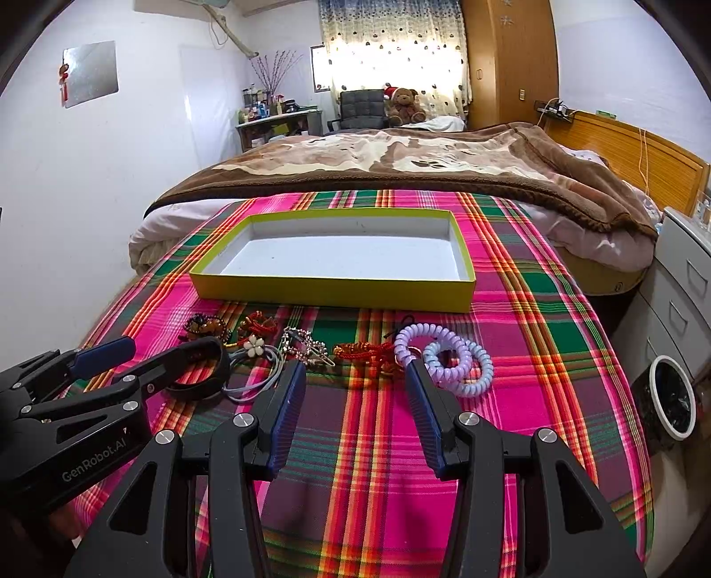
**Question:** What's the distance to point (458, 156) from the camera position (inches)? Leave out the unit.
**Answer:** 40.3

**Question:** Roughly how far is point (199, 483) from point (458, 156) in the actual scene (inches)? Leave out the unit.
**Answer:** 50.9

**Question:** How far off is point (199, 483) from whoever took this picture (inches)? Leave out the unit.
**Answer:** 4.8

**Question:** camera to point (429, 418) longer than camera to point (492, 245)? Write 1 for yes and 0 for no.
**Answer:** 0

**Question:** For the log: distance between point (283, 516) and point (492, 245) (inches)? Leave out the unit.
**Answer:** 13.5

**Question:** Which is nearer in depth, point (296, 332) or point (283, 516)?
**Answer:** point (283, 516)

